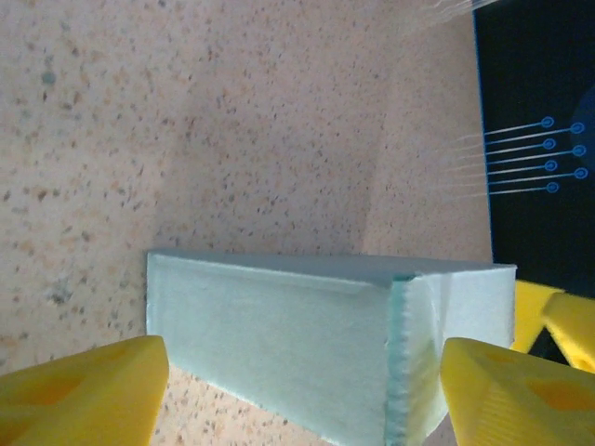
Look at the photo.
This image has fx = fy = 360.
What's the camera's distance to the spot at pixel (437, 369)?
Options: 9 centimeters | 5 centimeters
9 centimeters
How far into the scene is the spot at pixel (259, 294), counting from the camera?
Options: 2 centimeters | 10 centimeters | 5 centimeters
10 centimeters
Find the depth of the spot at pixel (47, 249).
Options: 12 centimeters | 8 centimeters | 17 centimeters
12 centimeters
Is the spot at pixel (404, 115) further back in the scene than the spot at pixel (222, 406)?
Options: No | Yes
Yes
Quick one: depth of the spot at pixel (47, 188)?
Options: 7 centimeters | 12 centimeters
12 centimeters
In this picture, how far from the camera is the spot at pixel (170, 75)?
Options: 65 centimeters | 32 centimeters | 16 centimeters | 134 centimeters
16 centimeters
